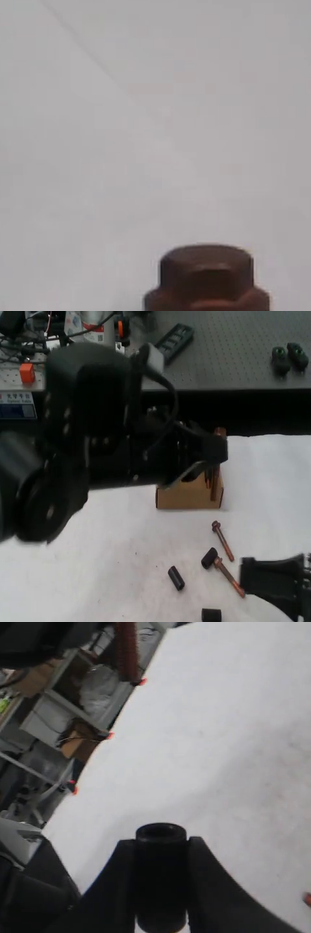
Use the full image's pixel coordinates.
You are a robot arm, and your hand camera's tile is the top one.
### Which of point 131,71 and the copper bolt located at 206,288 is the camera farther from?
Point 131,71.

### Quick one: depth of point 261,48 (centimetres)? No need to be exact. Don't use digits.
Sixty-four centimetres.

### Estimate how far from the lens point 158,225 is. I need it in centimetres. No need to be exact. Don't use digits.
Sixty-three centimetres.

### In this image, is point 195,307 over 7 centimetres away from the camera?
Yes.

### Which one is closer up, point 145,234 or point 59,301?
Point 59,301.

